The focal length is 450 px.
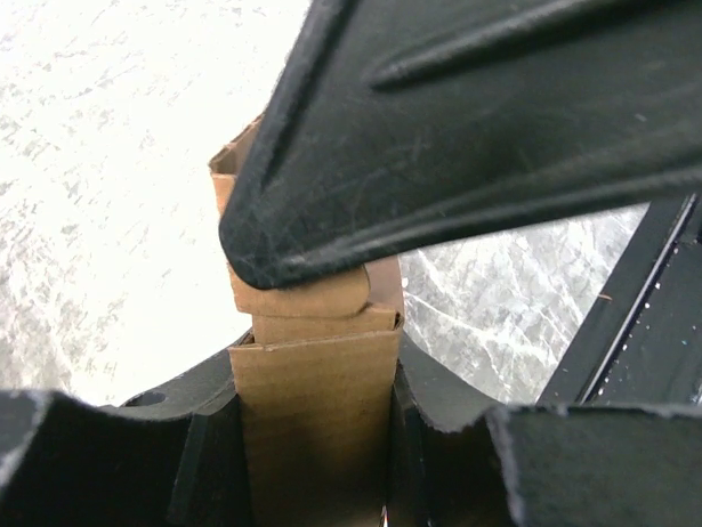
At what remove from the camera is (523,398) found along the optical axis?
1.100 ft

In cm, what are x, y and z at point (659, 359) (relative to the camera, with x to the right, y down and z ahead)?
(23.7, 7.4, 34.0)

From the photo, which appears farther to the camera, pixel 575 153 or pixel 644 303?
pixel 644 303

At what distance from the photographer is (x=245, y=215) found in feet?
0.217

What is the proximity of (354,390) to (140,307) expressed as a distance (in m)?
0.329

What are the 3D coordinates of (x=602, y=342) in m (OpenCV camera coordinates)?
(0.198, 0.062, 0.349)

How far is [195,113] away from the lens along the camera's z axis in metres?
0.430

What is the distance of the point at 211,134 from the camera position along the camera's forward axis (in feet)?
1.383

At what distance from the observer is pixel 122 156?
1.362ft

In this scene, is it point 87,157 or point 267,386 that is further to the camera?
point 87,157

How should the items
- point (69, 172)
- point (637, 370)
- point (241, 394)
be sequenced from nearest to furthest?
point (241, 394) → point (637, 370) → point (69, 172)

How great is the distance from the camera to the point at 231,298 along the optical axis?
0.367 metres

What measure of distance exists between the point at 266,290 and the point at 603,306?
362 mm

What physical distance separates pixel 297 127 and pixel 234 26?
1.582 ft

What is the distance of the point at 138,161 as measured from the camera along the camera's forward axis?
0.413m

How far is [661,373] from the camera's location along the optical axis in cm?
33.7

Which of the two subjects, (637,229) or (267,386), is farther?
(637,229)

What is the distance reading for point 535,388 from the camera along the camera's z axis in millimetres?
337

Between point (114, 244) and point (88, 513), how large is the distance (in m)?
0.402

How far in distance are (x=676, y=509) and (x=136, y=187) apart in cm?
43.9

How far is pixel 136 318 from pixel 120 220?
0.093 meters

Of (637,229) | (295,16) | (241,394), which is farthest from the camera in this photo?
(295,16)

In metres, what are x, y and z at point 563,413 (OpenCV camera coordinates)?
(0.016, 0.011, 0.034)
